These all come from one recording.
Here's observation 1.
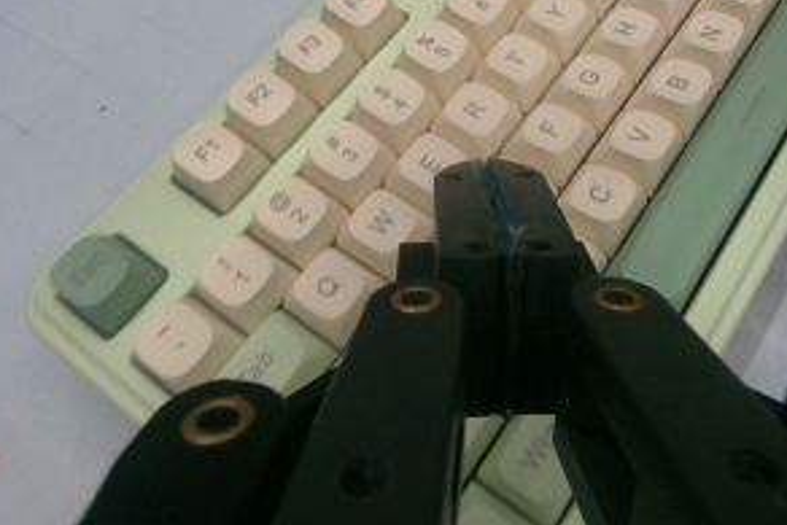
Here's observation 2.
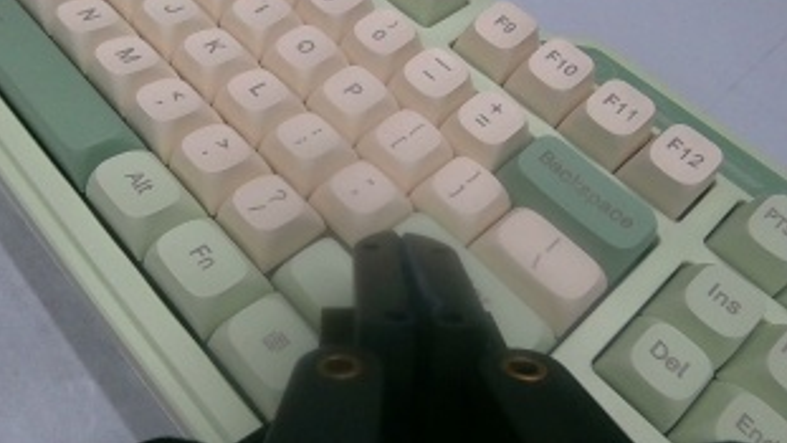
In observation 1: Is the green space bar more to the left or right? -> right
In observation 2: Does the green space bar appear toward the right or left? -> left
